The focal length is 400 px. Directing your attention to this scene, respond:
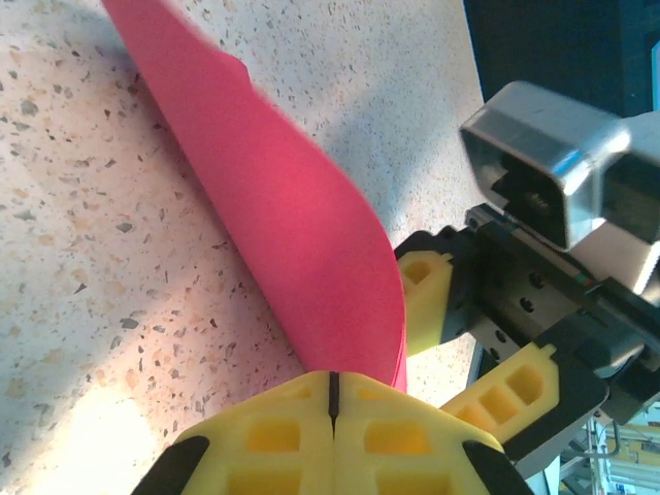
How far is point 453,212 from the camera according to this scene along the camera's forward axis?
1.261 ft

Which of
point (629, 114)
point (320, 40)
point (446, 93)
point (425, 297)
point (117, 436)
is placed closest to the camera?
point (117, 436)

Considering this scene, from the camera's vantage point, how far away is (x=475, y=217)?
0.619 feet

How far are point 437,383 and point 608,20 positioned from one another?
515mm

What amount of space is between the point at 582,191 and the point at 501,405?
0.070 meters

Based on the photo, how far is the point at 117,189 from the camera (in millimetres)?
110

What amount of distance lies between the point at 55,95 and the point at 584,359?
170mm

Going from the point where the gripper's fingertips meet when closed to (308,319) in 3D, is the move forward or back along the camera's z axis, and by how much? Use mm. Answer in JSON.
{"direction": "forward", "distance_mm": 36}

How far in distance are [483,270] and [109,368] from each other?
5.84 inches

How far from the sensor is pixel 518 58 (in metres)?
0.557

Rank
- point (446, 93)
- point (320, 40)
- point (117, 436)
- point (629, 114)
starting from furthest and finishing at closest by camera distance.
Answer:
point (629, 114) → point (446, 93) → point (320, 40) → point (117, 436)

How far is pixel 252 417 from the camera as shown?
0.227ft

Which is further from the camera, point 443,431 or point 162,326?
point 162,326

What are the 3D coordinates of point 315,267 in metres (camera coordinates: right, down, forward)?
(-0.004, 0.006, 0.121)

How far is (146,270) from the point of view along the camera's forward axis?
11.5cm

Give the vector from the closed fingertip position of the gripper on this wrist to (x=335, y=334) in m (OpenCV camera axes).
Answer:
(0.001, -0.006, 0.035)

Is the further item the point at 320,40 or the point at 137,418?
the point at 320,40

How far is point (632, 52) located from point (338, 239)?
0.602 meters

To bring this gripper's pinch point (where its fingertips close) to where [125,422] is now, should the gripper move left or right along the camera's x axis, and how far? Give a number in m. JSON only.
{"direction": "left", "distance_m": 0.056}

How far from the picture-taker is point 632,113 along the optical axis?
0.544 meters

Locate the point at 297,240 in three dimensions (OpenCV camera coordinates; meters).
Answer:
(-0.009, -0.002, 0.117)

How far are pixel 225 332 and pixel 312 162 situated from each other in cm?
6.7

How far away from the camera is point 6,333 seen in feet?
0.283

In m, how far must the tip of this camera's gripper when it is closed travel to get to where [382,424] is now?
0.026

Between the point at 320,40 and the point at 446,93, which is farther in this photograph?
the point at 446,93

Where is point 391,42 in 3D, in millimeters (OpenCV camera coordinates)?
(45, -149, 292)

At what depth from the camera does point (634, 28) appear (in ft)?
1.633
